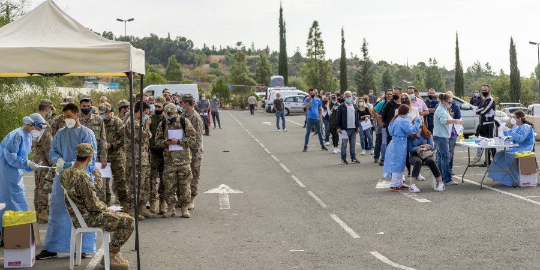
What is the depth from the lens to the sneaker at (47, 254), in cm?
843.8
